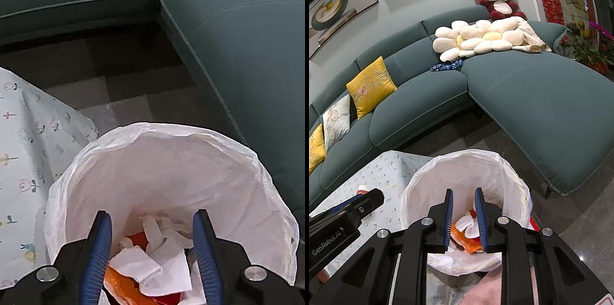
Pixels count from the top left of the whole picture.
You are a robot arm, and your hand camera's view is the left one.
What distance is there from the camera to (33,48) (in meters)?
0.99

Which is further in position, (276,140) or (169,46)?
(169,46)

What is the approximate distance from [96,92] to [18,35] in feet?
1.06

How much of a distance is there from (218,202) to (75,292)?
337 mm

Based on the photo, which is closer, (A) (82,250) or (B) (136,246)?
(A) (82,250)

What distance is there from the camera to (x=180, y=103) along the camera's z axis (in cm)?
97.9

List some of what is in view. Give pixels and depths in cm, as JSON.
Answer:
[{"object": "white glove", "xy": [165, 261], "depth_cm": 39.9}, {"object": "white bag", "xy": [169, 160], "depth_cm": 37.1}]

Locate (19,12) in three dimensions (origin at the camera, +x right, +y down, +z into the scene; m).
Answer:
(-0.340, -0.355, 0.641)

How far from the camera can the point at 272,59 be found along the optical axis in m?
0.56

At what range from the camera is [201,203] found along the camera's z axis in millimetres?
416

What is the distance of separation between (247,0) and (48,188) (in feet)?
2.10

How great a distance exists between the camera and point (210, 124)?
3.123 ft

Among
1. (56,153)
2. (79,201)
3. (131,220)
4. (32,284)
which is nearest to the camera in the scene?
(32,284)

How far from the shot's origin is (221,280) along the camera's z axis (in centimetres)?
8.2

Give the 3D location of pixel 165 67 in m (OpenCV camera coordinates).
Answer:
(0.048, -0.312, 1.055)

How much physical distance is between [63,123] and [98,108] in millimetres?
472

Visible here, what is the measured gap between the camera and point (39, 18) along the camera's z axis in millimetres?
689

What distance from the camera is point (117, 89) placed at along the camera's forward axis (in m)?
0.96
